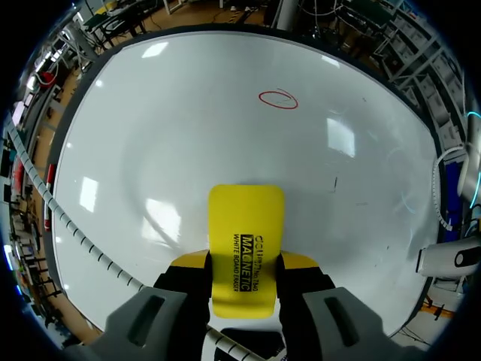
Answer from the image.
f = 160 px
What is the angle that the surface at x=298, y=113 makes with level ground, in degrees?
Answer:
approximately 0°
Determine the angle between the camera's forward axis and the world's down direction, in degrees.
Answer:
approximately 9°
